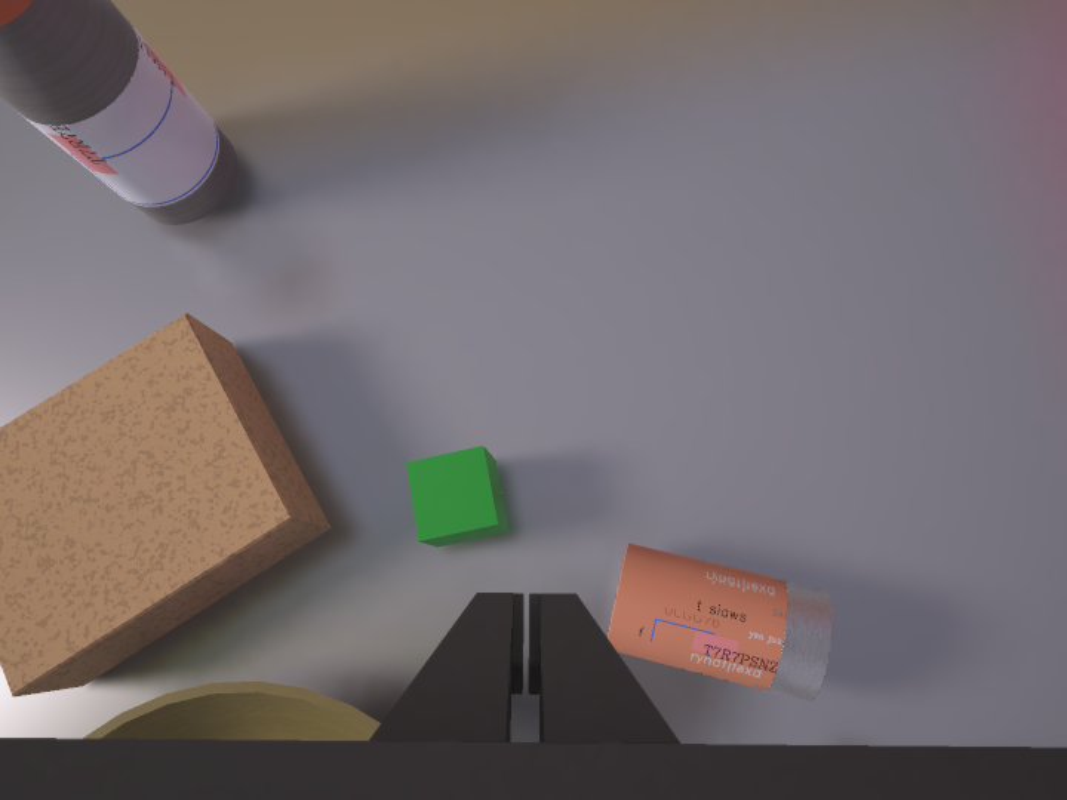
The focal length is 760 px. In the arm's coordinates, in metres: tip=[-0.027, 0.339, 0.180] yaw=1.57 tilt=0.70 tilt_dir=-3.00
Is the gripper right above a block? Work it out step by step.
Block: at (457, 497)
Going straight down, the gripper lands at: (568, 604)
Gap right in the picture ≈ -0.034 m
Gap up in the picture ≈ 0.033 m
Picture right, in the arm's axes = (cos(yaw), sin(yaw)) = (cos(1.57), sin(1.57)) = (0.001, 1.000)
Picture up, in the arm's axes = (-sin(yaw), cos(yaw)) = (-1.000, 0.001)
Move = gap right × picture right + gap up × picture up = -0.034 × (0.001, 1.000) + 0.033 × (-1.000, 0.001) = (-0.033, -0.034) m
Goal = tip + move = (-0.027, 0.339) + (-0.033, -0.034) = (-0.060, 0.305) m
Distance to move = √((-0.033)² + (-0.034)²) = 0.047 m
Lined up (within 0.02 m)? 0.047 ≥ 0.02, so no
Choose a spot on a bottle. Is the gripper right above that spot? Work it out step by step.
Bottle: at (113, 105)
Going straight down, the gripper lands at: (568, 604)
Gap right in the picture ≈ -0.143 m
Gap up in the picture ≈ 0.155 m
Picture right, in the arm's axes = (cos(yaw), sin(yaw)) = (cos(1.57), sin(1.57)) = (0.001, 1.000)
Picture up, in the arm's axes = (-sin(yaw), cos(yaw)) = (-1.000, 0.001)
Move = gap right × picture right + gap up × picture up = -0.143 × (0.001, 1.000) + 0.155 × (-1.000, 0.001) = (-0.155, -0.143) m
Goal = tip + move = (-0.027, 0.339) + (-0.155, -0.143) = (-0.182, 0.196) m
Distance to move = √((-0.155)² + (-0.143)²) = 0.211 m
Lined up (within 0.02 m)? 0.211 ≥ 0.02, so no
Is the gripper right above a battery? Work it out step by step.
Battery: at (722, 622)
Going straight down, the gripper lands at: (568, 604)
Gap right in the picture ≈ 0.046 m
Gap up in the picture ≈ -0.004 m
Picture right, in the arm's axes = (cos(yaw), sin(yaw)) = (cos(1.57), sin(1.57)) = (0.001, 1.000)
Picture up, in the arm's axes = (-sin(yaw), cos(yaw)) = (-1.000, 0.001)
Move = gap right × picture right + gap up × picture up = 0.046 × (0.001, 1.000) + (-0.004) × (-1.000, 0.001) = (0.004, 0.046) m
Goal = tip + move = (-0.027, 0.339) + (0.004, 0.046) = (-0.023, 0.385) m
Distance to move = √(0.004² + 0.046²) = 0.046 m
Lined up (within 0.02 m)? 0.046 ≥ 0.02, so no
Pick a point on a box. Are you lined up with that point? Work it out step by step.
Box: at (138, 505)
Going straight down, the gripper lands at: (568, 604)
Gap right in the picture ≈ -0.136 m
Gap up in the picture ≈ 0.030 m
Picture right, in the arm's axes = (cos(yaw), sin(yaw)) = (cos(1.57), sin(1.57)) = (0.001, 1.000)
Picture up, in the arm's axes = (-sin(yaw), cos(yaw)) = (-1.000, 0.001)
Move = gap right × picture right + gap up × picture up = -0.136 × (0.001, 1.000) + 0.030 × (-1.000, 0.001) = (-0.030, -0.136) m
Goal = tip + move = (-0.027, 0.339) + (-0.030, -0.136) = (-0.057, 0.203) m
Distance to move = √((-0.030)² + (-0.136)²) = 0.139 m
Lined up (within 0.02 m)? 0.139 ≥ 0.02, so no
